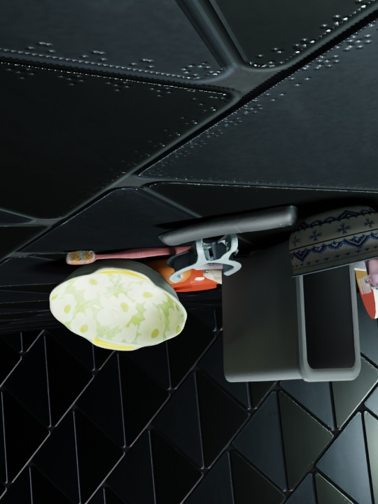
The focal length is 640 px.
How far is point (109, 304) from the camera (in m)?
0.888
